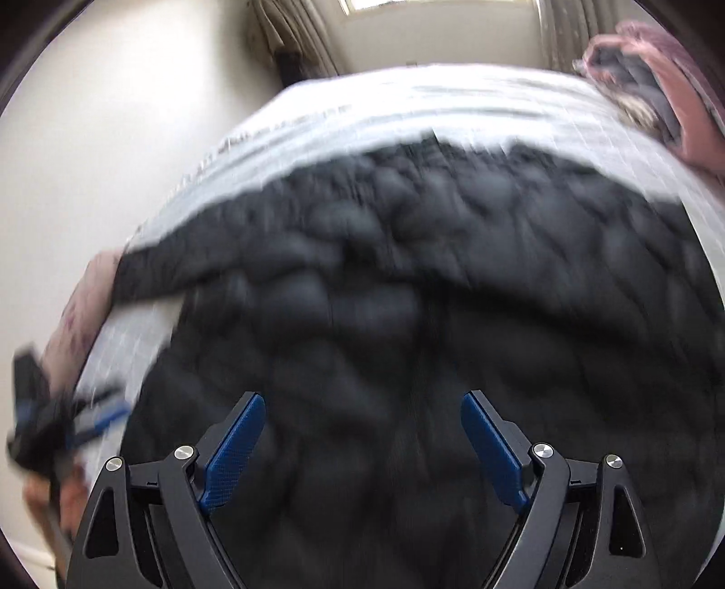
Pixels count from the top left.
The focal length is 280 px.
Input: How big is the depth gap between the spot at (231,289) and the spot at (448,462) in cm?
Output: 12.6 cm
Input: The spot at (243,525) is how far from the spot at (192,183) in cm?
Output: 78.6 cm
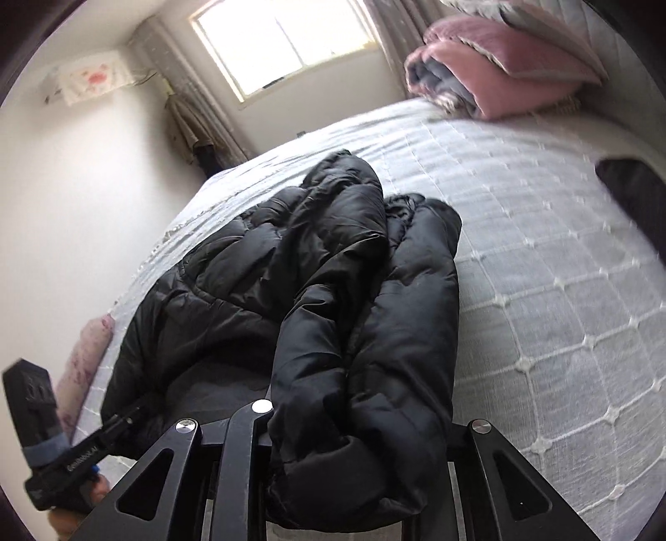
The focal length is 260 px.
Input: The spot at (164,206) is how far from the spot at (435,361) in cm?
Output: 220.7 cm
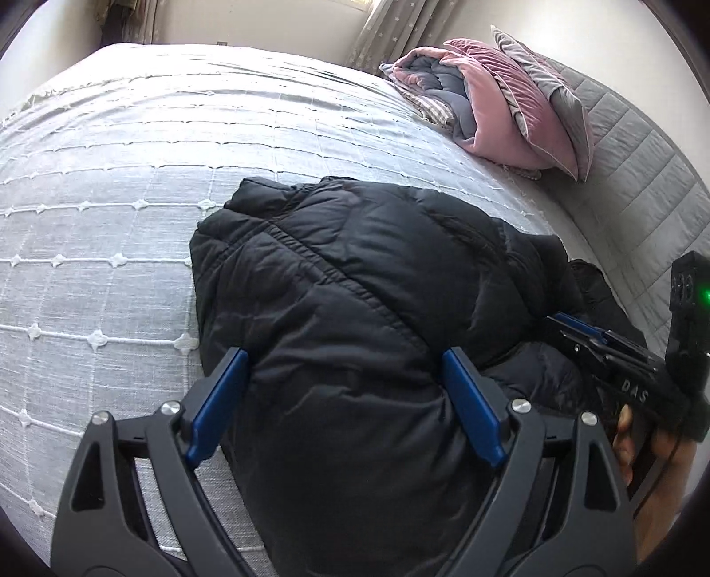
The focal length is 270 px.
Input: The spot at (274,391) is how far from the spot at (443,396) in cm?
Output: 6.8 cm
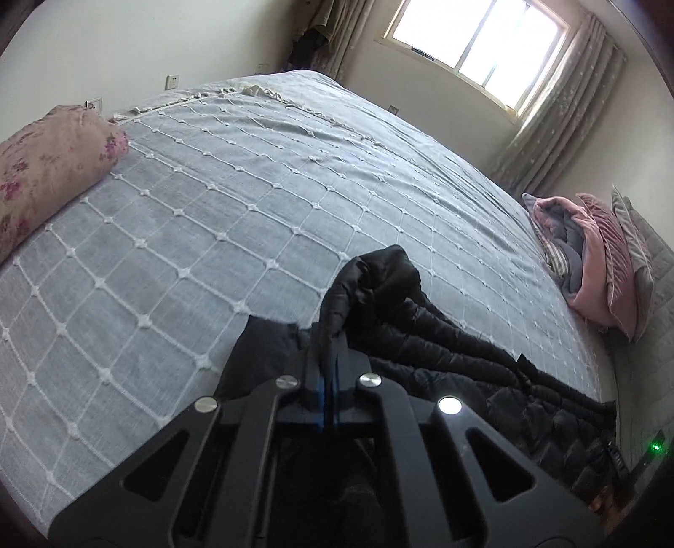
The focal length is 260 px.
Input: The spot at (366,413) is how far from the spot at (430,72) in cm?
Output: 232.8 cm
